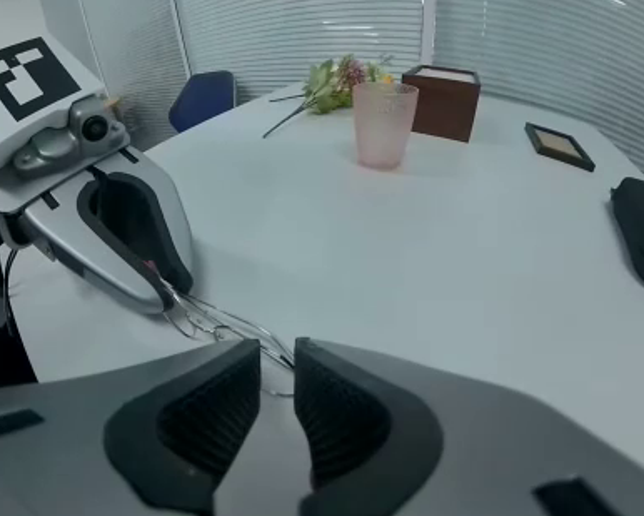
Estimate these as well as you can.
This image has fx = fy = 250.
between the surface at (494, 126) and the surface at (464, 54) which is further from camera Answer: surface at (464, 54)
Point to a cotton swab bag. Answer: Not in view.
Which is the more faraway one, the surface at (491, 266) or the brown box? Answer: brown box
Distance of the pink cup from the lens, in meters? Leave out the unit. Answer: 0.263
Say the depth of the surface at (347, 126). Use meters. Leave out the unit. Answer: 0.431
